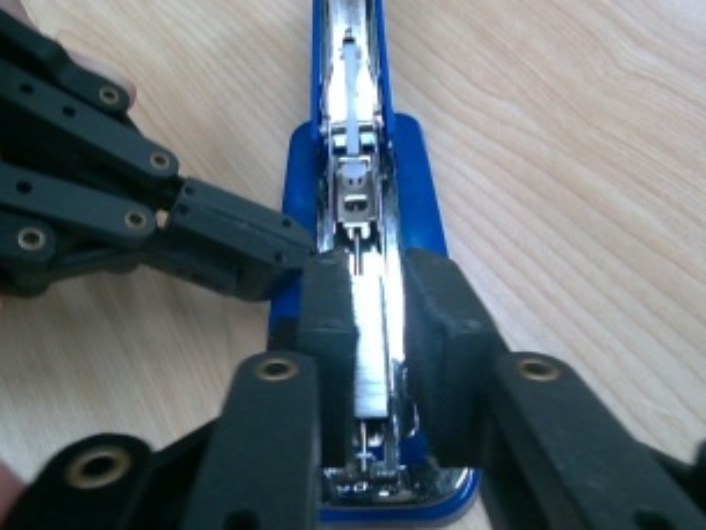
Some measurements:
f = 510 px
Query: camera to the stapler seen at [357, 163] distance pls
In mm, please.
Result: Looks like 147 mm.
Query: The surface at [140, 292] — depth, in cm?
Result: Approximately 16.9 cm.
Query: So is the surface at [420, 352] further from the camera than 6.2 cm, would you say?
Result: yep
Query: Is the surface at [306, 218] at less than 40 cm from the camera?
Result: yep
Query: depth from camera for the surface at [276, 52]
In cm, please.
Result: Looks like 22.1 cm.
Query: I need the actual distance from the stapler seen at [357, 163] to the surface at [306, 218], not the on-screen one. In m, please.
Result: Roughly 0.028 m in a straight line.
